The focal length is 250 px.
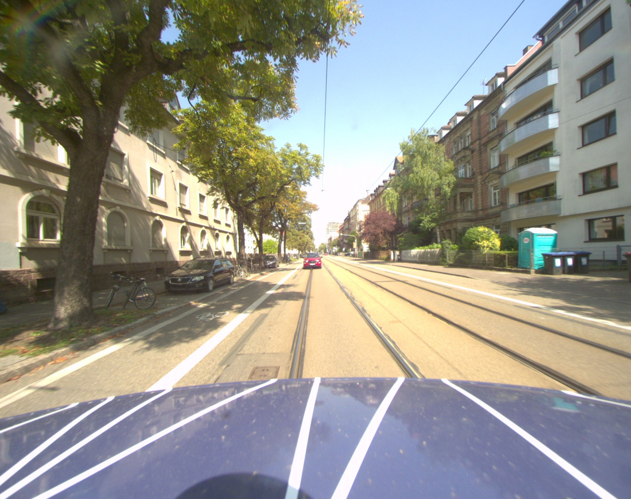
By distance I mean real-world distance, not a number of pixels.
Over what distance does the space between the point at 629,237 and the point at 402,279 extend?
39.3ft

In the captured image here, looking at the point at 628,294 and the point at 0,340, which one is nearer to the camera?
the point at 0,340

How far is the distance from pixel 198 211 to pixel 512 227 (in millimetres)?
25999

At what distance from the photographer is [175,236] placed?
16649mm

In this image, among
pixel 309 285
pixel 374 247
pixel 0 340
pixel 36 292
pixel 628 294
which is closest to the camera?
pixel 0 340

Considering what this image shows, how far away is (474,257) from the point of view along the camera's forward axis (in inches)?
681

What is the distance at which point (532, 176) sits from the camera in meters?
17.4

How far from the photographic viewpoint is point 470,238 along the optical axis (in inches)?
667

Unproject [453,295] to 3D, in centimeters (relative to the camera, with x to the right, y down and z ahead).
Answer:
(493, 163, 872)

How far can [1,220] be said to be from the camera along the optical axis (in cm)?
752

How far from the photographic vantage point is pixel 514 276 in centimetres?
1243

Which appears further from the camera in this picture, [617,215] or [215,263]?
[617,215]

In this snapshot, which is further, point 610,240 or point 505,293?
point 610,240

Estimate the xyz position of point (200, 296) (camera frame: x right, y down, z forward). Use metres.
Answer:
(-4.77, 1.95, 10.24)

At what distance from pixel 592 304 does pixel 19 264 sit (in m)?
17.2

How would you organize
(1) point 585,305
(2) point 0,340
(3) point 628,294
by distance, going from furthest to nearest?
(3) point 628,294, (1) point 585,305, (2) point 0,340

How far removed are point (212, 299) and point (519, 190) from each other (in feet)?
78.0

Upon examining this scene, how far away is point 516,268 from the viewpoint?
1389cm

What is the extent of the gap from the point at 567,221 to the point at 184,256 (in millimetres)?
26059

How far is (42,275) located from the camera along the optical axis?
8527 mm

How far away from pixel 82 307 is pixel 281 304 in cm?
482

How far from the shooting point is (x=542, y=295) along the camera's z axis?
27.2ft

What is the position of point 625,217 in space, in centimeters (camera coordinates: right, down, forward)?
(1647, -169, 1297)
